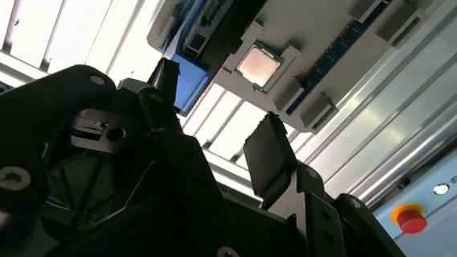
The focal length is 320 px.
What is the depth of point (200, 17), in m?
0.156
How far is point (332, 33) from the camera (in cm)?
30.3
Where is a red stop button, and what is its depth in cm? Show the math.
Location: (411, 221)
Endpoints: (400, 227), (423, 215)
Apparent span = √((423 − 400)² + (227 − 215)²) = 26 px
Physical span ≈ 2.9 cm
Distance = focal length × physical span ÷ apparent span = 320 × 2.9 ÷ 26 = 35.7 cm
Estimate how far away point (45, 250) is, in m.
0.062
